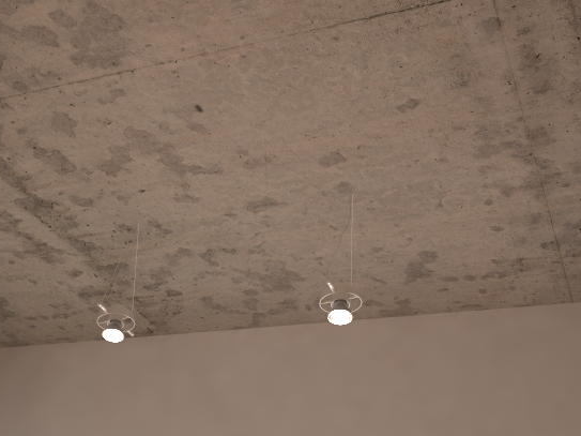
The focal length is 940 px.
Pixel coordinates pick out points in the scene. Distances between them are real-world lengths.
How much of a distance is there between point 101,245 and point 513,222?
1.53m

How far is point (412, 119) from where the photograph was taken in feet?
9.26

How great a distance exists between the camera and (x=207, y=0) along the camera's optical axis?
99.4 inches

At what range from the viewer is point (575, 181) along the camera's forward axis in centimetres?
298

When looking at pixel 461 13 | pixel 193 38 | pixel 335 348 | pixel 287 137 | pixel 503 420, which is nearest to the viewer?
pixel 461 13

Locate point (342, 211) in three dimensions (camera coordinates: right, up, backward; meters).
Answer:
(0.18, 0.02, -3.25)

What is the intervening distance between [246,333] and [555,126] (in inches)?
69.1

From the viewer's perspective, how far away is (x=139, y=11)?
8.47 ft

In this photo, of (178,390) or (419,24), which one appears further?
(178,390)

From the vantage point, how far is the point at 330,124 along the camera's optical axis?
113 inches

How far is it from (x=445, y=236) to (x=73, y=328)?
6.12 ft

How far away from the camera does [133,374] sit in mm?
4164

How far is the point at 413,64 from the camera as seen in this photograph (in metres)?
2.64

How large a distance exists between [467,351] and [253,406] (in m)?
0.90

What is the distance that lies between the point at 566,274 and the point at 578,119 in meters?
0.85

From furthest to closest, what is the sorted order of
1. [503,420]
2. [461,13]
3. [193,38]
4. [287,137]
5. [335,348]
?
[335,348]
[503,420]
[287,137]
[193,38]
[461,13]

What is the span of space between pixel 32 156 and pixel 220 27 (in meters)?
0.95

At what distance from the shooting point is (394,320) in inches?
150

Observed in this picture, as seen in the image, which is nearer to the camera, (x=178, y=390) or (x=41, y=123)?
(x=41, y=123)

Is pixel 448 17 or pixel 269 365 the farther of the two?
pixel 269 365

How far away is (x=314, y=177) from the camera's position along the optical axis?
311 centimetres

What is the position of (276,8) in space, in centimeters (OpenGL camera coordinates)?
(-4, 53, -252)

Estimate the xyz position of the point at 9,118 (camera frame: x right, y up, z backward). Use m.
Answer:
(-0.89, 0.31, -3.02)
